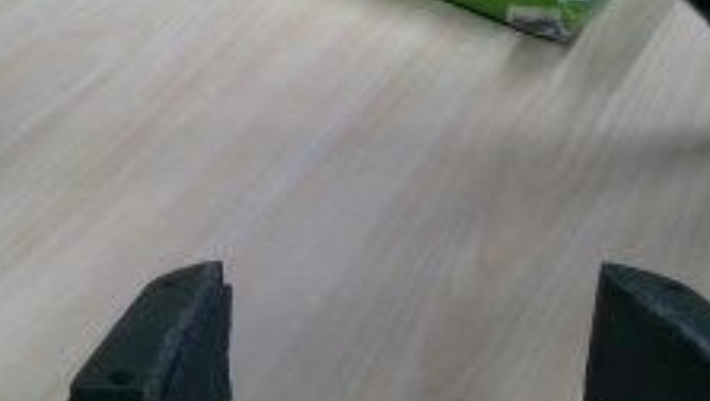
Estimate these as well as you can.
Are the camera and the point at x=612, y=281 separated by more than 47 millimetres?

yes

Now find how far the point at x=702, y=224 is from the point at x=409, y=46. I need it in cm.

12.5 centimetres

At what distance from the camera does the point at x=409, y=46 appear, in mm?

276 millimetres

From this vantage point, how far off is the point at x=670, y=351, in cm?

8.3 centimetres

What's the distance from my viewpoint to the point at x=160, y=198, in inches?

8.5 inches

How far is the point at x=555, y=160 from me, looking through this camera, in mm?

237 millimetres

